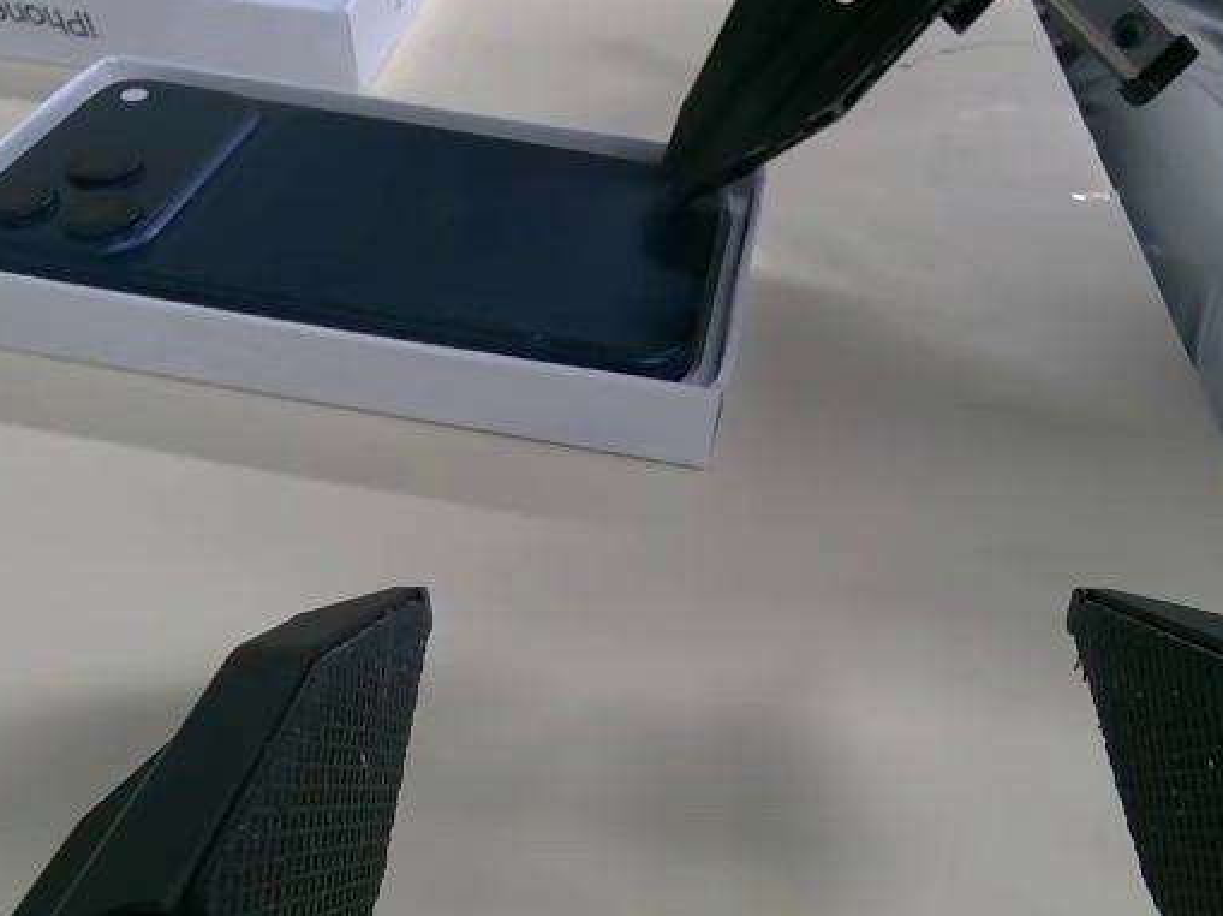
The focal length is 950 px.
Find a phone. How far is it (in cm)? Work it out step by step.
Position in the image: (215, 198)
Opposite edges: (9, 165), (711, 281)
Span in pixels = √((711 − 9)² + (281 − 165)²) = 712 px
Physical span ≈ 15.7 cm
Depth = focal length × physical span / span in pixels = 950 × 15.7 / 712 = 20.9 cm
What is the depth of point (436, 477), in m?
0.184
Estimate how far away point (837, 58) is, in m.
0.195
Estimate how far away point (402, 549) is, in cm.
17.2
